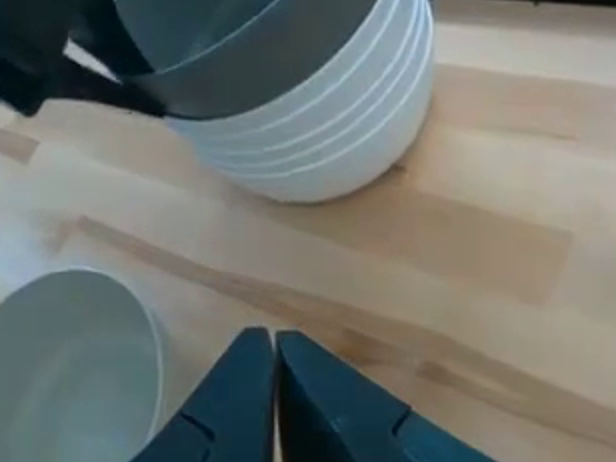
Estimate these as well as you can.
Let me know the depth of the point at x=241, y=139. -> 31.5 cm
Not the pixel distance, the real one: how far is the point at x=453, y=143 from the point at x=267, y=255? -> 12.6 cm
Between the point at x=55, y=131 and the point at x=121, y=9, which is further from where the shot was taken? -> the point at x=55, y=131
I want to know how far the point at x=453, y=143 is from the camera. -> 39.1 cm
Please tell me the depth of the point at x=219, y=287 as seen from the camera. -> 40.2 cm
